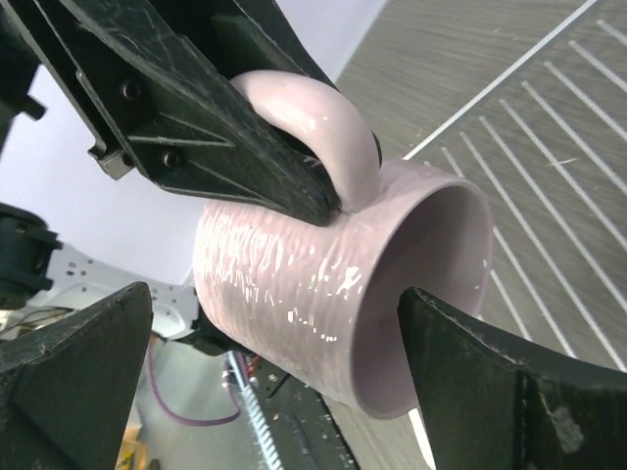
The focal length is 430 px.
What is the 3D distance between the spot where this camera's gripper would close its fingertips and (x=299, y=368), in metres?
0.029

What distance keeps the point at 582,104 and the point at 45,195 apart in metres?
0.787

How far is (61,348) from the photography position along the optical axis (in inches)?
3.27

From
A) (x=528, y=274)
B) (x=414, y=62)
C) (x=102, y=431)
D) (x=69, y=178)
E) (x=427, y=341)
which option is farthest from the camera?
(x=69, y=178)

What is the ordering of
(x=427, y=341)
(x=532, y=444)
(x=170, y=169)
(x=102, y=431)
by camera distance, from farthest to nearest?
(x=170, y=169), (x=427, y=341), (x=102, y=431), (x=532, y=444)

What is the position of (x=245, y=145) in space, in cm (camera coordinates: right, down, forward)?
(-2.1, -2.7, 12.6)

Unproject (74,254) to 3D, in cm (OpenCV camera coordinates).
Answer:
(-26.3, 2.1, 44.8)

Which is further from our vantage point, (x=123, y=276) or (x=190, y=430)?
(x=190, y=430)

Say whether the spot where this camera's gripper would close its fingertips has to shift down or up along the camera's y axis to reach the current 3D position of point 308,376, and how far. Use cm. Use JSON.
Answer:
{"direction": "down", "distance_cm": 3.0}

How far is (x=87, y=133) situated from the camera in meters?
0.691

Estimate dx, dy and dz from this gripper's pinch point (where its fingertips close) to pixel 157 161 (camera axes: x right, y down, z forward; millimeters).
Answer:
(-47, -49, 11)

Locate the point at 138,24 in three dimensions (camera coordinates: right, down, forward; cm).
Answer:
(-5.0, -6.0, 11.7)

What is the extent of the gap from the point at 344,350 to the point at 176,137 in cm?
9.3

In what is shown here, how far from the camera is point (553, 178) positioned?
0.419 m

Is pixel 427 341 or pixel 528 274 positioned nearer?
pixel 427 341

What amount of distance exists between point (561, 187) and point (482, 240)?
292 millimetres

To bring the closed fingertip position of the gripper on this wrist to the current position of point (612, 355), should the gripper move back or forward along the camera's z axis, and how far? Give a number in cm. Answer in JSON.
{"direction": "forward", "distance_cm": 19.2}

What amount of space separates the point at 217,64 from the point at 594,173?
0.371 metres

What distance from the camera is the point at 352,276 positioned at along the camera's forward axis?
12.4cm

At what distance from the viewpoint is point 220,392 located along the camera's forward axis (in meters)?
0.708

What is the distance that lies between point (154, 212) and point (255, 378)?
0.394m

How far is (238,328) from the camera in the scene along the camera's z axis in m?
0.165

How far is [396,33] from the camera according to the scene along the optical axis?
66.3cm

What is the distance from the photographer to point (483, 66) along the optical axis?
52.2 cm

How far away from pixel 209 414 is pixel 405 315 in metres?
0.666

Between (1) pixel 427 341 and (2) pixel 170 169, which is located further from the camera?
(2) pixel 170 169

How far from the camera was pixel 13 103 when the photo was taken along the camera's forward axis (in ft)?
0.701
